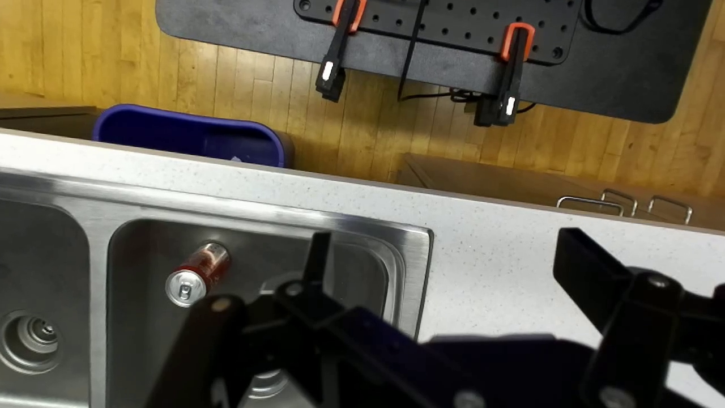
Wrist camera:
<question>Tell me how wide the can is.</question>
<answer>0.050 m</answer>
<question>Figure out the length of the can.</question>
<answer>0.108 m</answer>
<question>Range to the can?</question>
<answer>0.569 m</answer>
